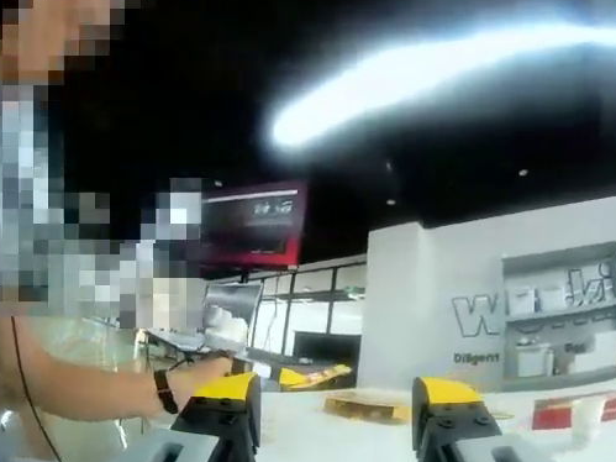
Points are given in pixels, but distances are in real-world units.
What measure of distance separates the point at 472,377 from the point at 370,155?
2.546 m

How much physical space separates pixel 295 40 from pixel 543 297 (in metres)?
2.888

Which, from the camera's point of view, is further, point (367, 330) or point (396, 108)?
point (367, 330)

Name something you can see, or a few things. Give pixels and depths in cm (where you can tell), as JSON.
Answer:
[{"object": "wristwatch", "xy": [166, 392]}, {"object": "yellow box", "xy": [366, 404], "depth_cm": 56.9}, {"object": "cup", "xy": [586, 418]}]

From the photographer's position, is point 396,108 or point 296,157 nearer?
point 396,108

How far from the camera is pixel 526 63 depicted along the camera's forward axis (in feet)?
4.146

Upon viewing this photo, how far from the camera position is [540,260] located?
6.110 feet

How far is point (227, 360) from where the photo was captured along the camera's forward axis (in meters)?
0.383

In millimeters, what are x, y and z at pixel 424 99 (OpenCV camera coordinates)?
(970, -1178, 1942)

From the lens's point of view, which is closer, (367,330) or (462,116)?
(462,116)

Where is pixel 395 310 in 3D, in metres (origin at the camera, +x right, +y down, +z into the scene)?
(1.015, 0.928, 2.862)

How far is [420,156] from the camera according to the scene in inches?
97.98

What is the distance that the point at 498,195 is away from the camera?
256.8cm

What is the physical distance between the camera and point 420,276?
2.858 metres

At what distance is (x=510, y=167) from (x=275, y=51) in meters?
2.585

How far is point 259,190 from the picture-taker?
1.050 metres

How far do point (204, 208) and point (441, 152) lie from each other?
231.4cm

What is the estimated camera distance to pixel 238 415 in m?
0.074
